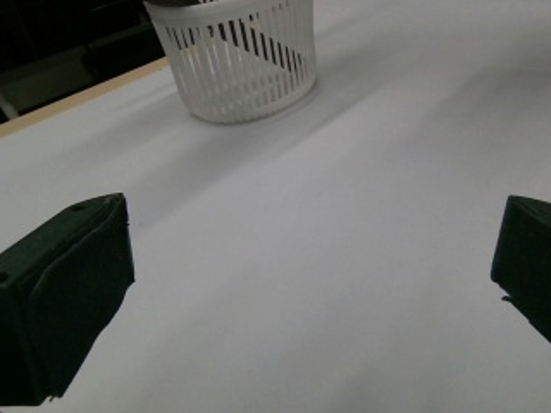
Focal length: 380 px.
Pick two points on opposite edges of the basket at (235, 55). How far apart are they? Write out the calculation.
True size ≈ 12.3 cm
Edges: (169, 61), (315, 61)
Size in the image = 315 - 169 = 146 px
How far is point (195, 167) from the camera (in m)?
0.273
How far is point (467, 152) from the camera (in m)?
0.249
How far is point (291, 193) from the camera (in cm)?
23.8
